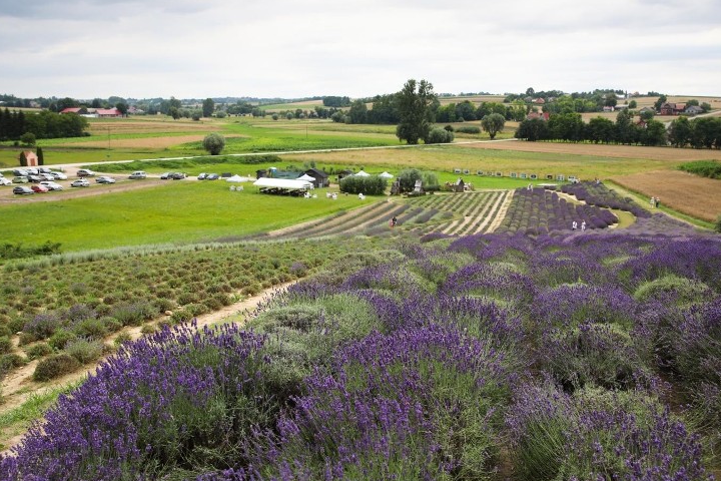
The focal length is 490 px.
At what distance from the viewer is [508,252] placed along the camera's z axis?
14.3m

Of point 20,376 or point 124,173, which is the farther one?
point 124,173

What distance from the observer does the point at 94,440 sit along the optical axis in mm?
3667

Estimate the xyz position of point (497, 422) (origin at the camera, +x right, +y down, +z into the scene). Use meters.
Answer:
(1.14, 1.51, 4.09)

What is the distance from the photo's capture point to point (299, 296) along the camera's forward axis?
7955mm

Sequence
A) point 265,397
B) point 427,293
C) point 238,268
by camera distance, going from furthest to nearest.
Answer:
point 238,268 > point 427,293 > point 265,397

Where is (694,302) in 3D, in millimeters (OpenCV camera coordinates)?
(4238, 780, 6172)

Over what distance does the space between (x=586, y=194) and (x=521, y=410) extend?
2302 inches

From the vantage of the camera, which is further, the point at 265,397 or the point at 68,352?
the point at 68,352

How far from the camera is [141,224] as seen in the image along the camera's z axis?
42.6 meters

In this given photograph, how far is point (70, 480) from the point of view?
3.40m

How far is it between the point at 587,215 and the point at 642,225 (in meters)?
7.72

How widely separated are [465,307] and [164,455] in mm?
3696

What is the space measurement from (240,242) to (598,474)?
27792 mm

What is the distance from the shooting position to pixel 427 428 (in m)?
3.64

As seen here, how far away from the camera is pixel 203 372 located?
4.75 m

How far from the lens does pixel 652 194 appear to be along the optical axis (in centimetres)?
5589

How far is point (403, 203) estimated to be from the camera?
180 feet

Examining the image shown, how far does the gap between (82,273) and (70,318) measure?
870 centimetres

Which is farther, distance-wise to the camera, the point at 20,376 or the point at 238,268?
the point at 238,268

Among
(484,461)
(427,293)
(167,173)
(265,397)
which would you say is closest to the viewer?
(484,461)

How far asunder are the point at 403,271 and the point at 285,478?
22.9 ft

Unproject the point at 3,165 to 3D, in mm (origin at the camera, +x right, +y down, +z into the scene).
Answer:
(-58159, -12180, 80253)
